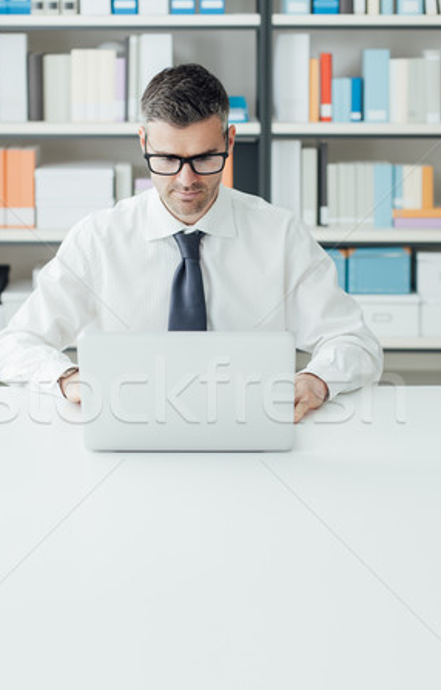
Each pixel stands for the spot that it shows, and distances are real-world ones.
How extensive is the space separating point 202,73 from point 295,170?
179 centimetres

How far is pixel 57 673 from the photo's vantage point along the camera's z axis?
0.91 m

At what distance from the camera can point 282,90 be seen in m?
3.65

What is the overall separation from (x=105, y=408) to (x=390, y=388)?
1.84ft

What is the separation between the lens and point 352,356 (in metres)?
1.84

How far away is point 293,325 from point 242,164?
1685 mm

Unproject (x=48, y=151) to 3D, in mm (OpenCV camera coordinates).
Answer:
(-601, -675, 4032)

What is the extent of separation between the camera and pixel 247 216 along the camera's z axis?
6.88ft

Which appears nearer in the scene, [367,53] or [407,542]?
[407,542]

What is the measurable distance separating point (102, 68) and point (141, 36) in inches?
6.1

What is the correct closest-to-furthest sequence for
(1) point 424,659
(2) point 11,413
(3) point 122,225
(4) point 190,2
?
(1) point 424,659, (2) point 11,413, (3) point 122,225, (4) point 190,2

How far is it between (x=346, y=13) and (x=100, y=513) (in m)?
2.70

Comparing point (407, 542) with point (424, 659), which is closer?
point (424, 659)

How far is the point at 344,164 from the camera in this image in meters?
3.69

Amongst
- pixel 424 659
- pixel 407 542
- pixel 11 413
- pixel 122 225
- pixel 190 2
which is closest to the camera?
pixel 424 659

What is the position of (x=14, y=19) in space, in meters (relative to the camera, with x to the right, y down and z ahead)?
(-0.63, -1.00, 3.57)

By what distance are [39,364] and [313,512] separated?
2.11ft

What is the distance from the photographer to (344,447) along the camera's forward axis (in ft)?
5.06

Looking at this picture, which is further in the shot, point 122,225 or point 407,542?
point 122,225

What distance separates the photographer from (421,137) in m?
3.77

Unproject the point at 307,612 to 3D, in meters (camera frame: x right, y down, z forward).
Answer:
(0.08, 0.24, 1.02)

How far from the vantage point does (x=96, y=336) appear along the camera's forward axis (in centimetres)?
142

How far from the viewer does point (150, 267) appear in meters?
2.02
